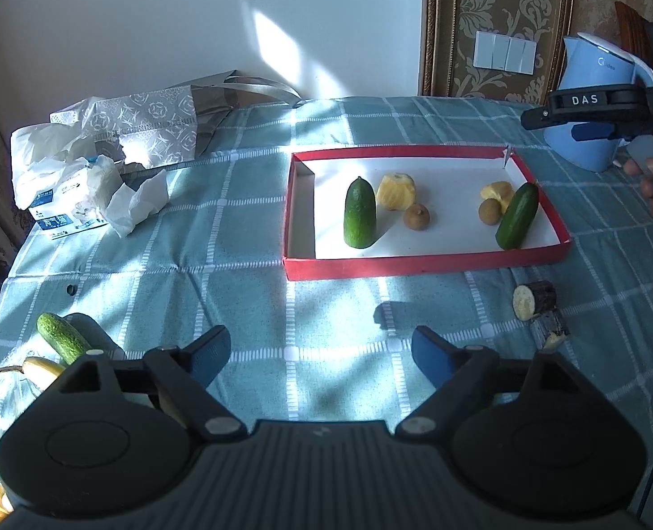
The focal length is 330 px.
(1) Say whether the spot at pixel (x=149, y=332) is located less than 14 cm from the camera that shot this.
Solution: No.
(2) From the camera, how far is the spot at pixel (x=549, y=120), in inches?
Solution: Around 8.4 in.
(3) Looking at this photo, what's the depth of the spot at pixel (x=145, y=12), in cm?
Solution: Around 51.5 cm.
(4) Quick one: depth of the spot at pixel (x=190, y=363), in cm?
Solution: Around 10.0 cm.
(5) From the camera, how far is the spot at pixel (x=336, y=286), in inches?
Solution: Around 12.6 in.
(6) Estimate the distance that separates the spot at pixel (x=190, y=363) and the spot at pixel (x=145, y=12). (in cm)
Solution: Around 82.4 cm.
